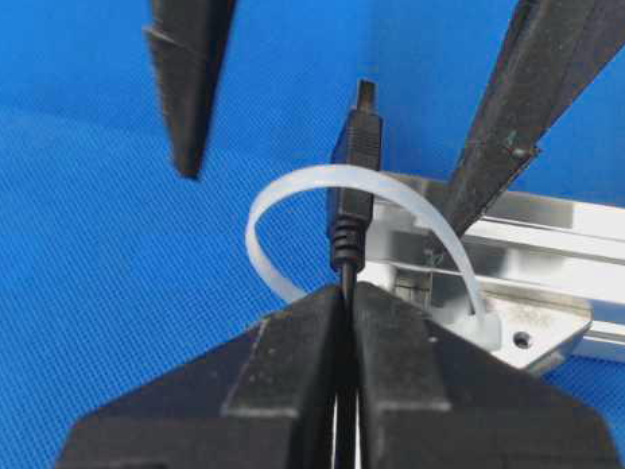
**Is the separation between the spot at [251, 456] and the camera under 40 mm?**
no

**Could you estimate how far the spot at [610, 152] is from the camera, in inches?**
10 in

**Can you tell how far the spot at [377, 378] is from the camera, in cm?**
10 cm

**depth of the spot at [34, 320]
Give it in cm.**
22 cm

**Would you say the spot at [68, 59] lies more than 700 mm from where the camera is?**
no

